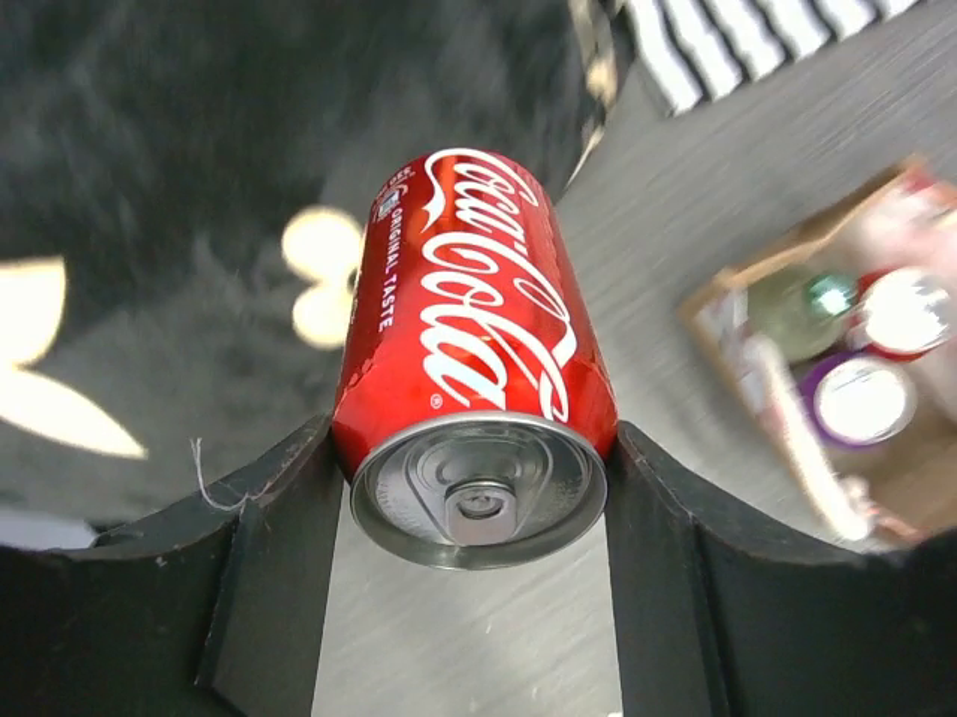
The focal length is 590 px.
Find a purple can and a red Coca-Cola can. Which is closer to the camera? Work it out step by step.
Purple can: at (859, 395), depth ≈ 37.6 cm
Red Coca-Cola can: at (476, 417), depth ≈ 10.6 cm
Depths: 10.6 < 37.6
Answer: red Coca-Cola can
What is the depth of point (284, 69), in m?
0.280
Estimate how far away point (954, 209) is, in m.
0.348
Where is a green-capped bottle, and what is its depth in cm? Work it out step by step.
Location: (799, 305)
Edge pixels: (786, 359), (808, 268)
Size in the image = √((808 - 786)² + (359 - 268)²) = 94 px
Real size ≈ 6.1 cm
Distance from the camera = focal length · real size / size in the image = 590 · 6.1 / 94 = 38.3 cm
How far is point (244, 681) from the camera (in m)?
0.083
